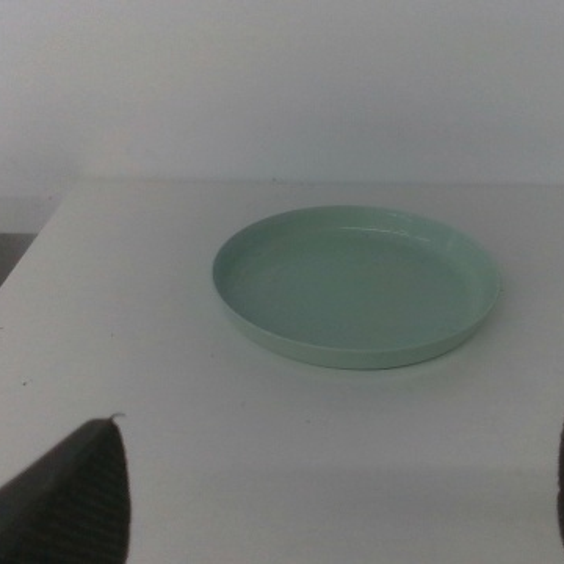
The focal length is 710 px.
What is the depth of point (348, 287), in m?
0.477
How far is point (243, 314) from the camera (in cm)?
44.6
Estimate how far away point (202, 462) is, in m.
0.342
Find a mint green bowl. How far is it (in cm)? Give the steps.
Position in the image: (357, 287)
Opposite edges: (216, 288), (498, 288)
Apparent size = 498 - 216 = 282 px
Physical size ≈ 18.2 cm
Distance = focal length * physical size / apparent size = 710 * 18.2 / 282 = 45.8 cm
